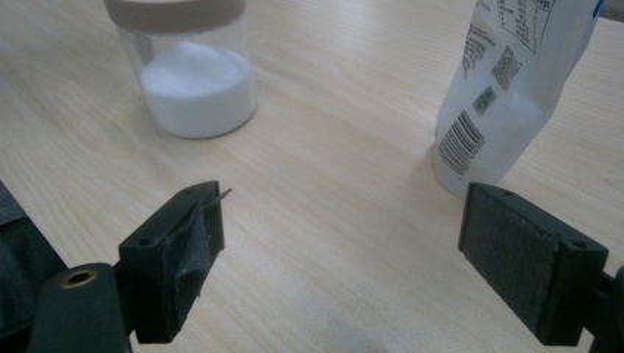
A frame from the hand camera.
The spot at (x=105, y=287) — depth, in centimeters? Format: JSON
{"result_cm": 5.8}
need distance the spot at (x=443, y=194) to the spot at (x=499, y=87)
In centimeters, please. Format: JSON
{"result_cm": 7.0}
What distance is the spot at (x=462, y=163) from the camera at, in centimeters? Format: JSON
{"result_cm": 17.8}
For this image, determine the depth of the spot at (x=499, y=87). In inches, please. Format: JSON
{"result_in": 6.0}
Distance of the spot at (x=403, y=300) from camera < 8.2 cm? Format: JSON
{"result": false}
